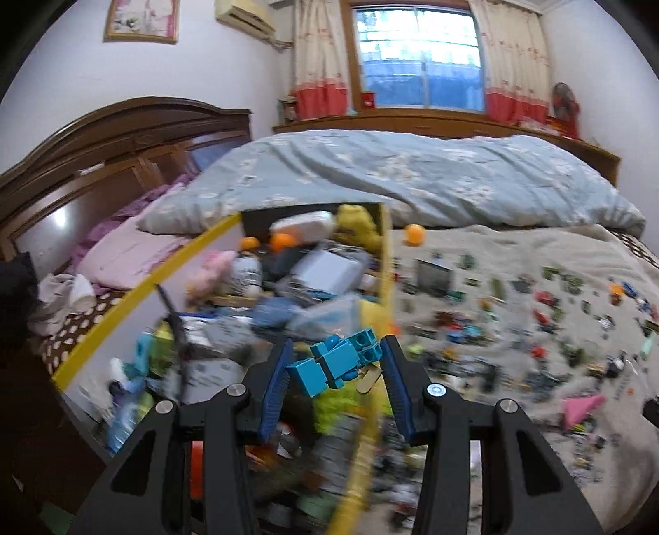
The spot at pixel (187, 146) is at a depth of 107 cm.
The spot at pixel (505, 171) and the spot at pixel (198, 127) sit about 157 cm from each other.
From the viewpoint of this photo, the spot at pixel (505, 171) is 55 cm away.
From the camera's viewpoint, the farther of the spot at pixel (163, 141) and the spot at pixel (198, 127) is the spot at pixel (198, 127).
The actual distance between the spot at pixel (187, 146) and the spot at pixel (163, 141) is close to 15 cm.
